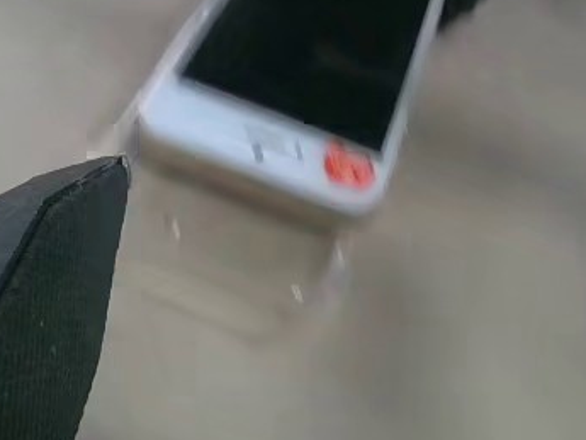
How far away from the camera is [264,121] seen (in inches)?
5.98

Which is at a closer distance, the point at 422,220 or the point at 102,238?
the point at 102,238

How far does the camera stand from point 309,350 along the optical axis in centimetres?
13.3

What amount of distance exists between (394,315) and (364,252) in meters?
0.015

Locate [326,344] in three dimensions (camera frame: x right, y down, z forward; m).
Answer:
(0.007, 0.024, 0.135)

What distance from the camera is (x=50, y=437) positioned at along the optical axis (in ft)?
0.239

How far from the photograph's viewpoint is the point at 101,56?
163mm

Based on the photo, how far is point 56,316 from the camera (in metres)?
0.073

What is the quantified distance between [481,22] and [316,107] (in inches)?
3.10

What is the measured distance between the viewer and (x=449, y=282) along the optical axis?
0.147 m

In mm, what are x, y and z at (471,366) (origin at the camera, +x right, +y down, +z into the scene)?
(36, 29, 137)

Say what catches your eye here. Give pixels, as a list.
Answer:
- clear plastic phone case (228, 277)

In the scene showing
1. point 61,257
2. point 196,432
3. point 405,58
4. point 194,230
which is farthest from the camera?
point 405,58

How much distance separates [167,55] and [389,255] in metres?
0.075

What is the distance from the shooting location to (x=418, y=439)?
12.7cm

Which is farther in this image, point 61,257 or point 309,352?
point 309,352

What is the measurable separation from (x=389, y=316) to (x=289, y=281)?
0.86 inches

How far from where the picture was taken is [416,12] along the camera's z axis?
7.21 inches
